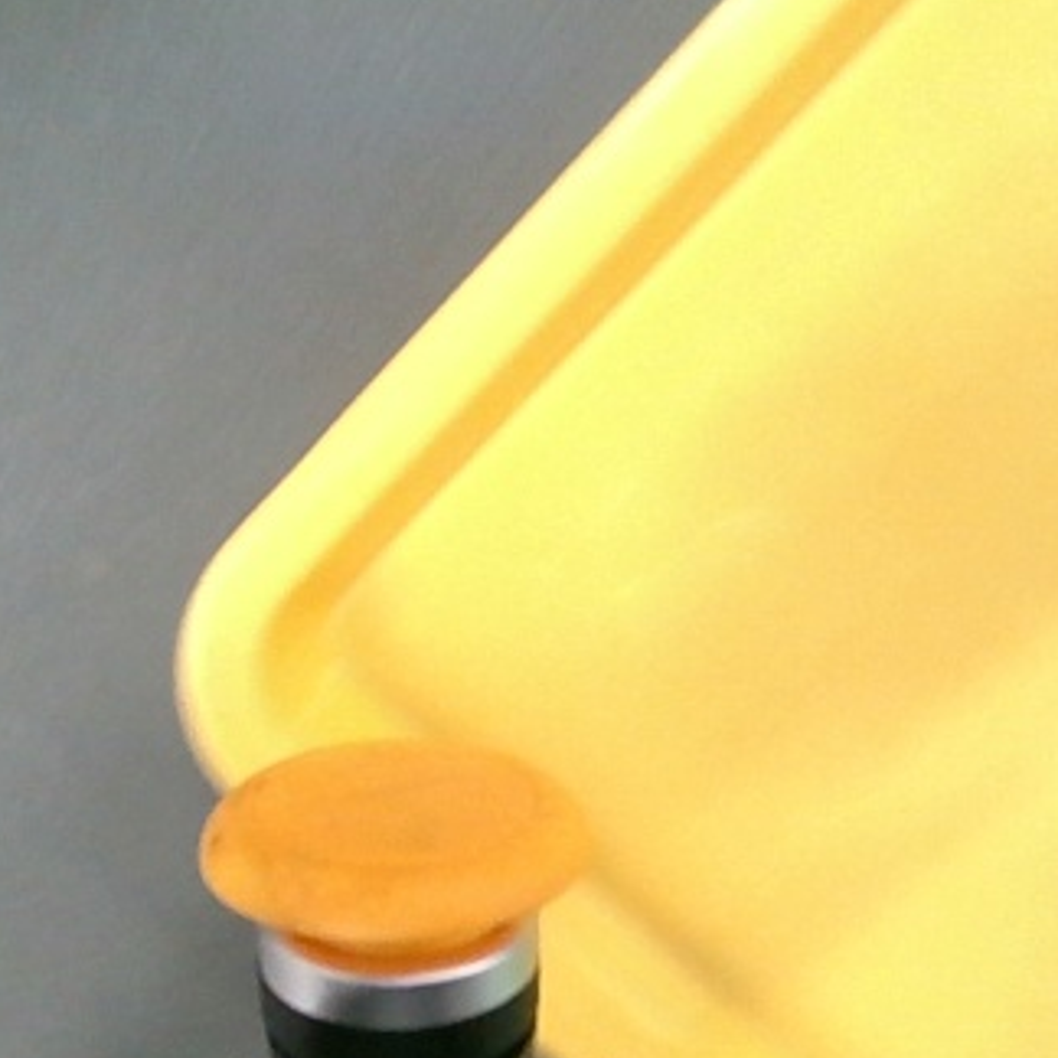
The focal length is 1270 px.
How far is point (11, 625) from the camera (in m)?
0.256
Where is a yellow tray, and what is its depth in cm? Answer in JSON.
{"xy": [951, 465], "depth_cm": 24.8}
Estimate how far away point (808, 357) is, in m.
0.241
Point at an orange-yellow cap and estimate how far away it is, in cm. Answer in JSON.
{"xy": [383, 853], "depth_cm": 12.4}
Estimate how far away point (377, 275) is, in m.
0.235
